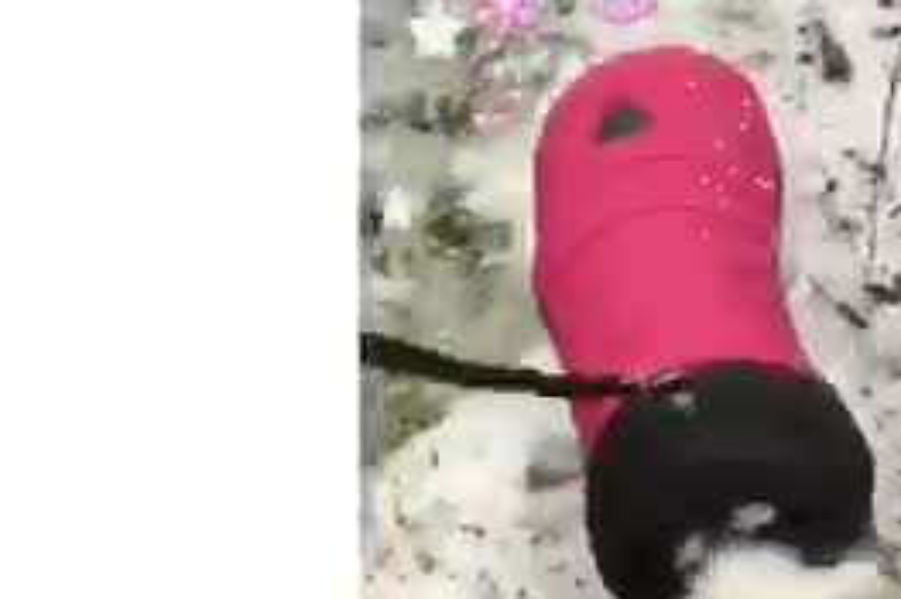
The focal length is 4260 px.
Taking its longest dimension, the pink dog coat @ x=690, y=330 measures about 0.3 metres.
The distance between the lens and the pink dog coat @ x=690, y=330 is 2.9 metres.
